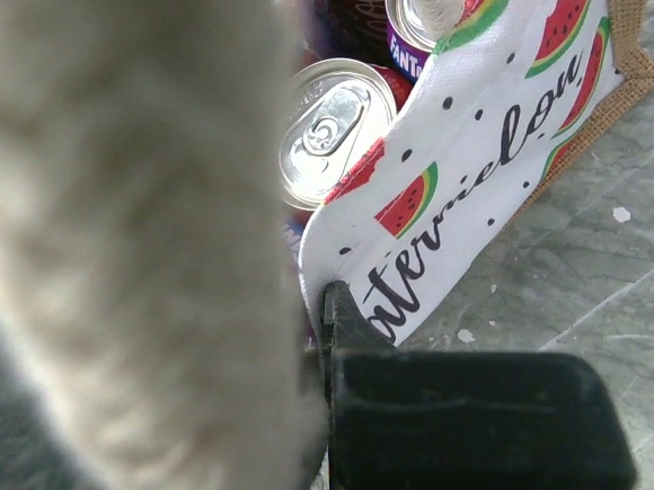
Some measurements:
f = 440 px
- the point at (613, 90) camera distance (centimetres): 20.6
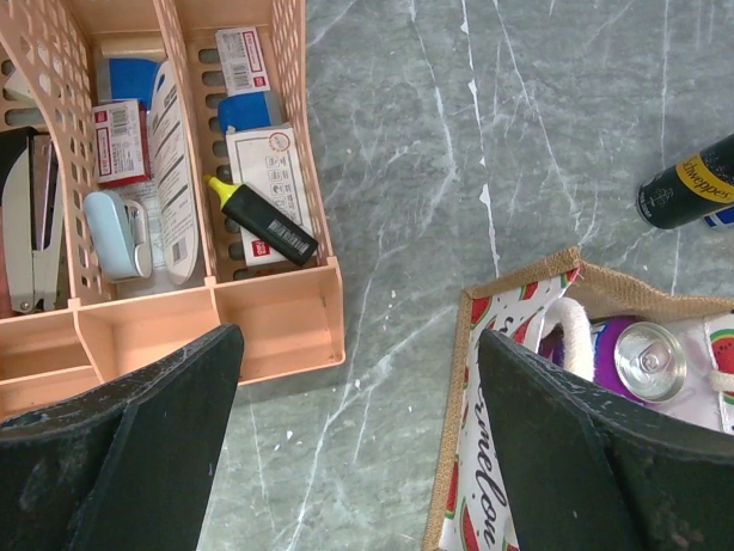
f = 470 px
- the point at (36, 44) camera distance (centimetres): 28.9
